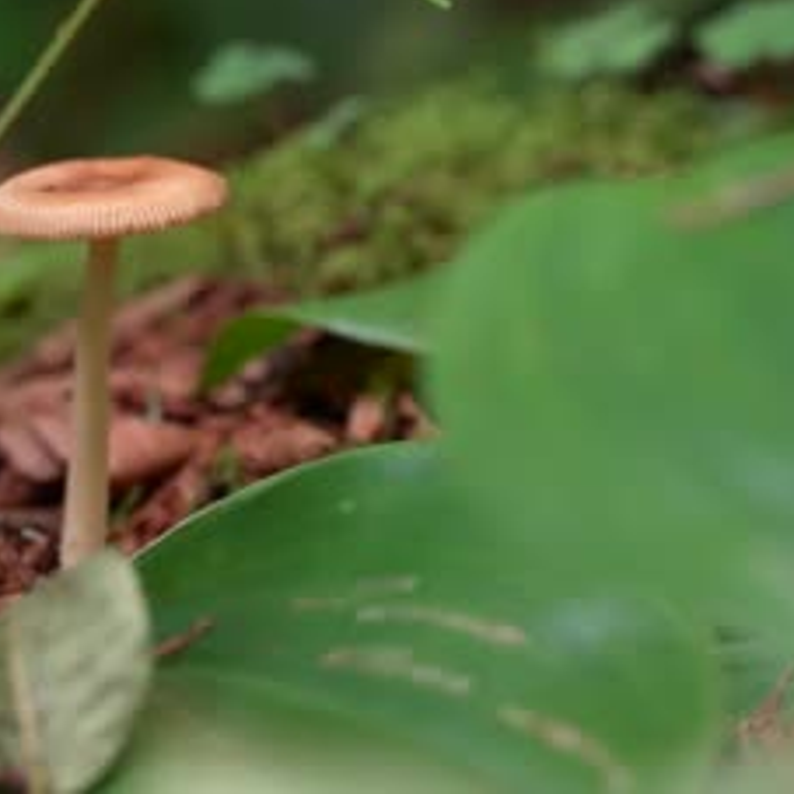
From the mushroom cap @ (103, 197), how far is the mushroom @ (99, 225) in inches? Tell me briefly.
About 0.4 inches, straight-line.
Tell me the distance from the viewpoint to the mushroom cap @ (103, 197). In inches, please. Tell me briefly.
Roughly 19.4 inches.
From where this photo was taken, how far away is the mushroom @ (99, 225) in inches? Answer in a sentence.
The mushroom @ (99, 225) sits about 19.1 inches away.
